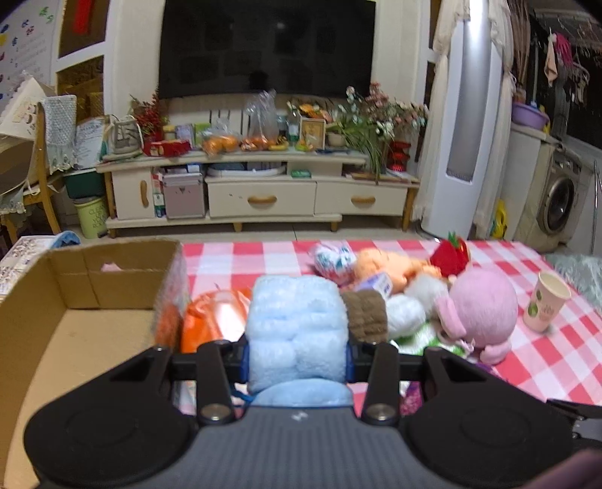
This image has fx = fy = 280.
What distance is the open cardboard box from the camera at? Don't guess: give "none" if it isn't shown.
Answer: 29.8 cm.
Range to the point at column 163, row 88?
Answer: 114.1 cm.
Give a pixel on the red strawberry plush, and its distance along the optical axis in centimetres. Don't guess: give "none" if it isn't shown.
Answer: column 452, row 256, 33.9 cm
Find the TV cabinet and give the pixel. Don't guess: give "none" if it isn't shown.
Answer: column 260, row 196
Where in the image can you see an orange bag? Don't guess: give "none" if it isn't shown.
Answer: column 215, row 320
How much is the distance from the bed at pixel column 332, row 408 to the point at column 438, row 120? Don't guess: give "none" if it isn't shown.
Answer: none
